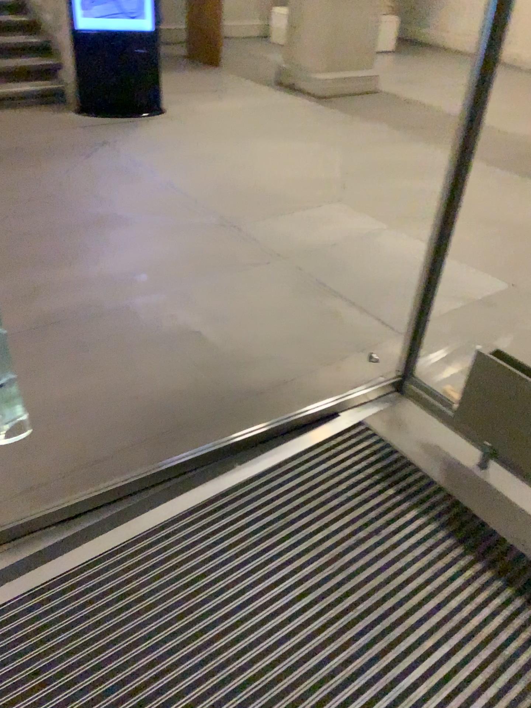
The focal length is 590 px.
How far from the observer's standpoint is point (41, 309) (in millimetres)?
2559

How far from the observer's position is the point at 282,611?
58.2 inches

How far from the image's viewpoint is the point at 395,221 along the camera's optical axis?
3.63 metres

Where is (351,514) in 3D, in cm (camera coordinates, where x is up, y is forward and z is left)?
(-50, 174, -26)

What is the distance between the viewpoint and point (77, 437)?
1931 mm

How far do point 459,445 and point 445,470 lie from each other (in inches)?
5.4

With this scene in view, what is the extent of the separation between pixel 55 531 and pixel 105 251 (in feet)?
5.78

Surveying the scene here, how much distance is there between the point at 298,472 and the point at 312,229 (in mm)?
1935

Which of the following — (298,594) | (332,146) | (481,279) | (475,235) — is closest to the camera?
(298,594)

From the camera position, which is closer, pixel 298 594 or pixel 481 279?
pixel 298 594

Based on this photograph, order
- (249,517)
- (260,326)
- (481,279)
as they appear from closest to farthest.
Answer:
1. (249,517)
2. (260,326)
3. (481,279)

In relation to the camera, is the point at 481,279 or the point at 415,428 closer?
the point at 415,428

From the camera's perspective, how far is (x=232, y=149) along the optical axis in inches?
182

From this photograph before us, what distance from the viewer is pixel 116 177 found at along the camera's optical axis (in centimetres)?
398

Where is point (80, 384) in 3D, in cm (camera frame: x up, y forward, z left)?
(-14, 215, 68)

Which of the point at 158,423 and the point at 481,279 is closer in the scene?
the point at 158,423

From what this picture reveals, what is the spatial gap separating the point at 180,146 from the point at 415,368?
3092 mm

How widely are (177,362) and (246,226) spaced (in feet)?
4.47

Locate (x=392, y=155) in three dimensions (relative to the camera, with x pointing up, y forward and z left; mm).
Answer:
(1554, 4754, -1041)

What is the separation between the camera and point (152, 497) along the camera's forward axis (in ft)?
5.71

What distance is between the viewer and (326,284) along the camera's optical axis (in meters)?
2.92

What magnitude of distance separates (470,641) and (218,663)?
62 cm

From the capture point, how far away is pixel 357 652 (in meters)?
1.41
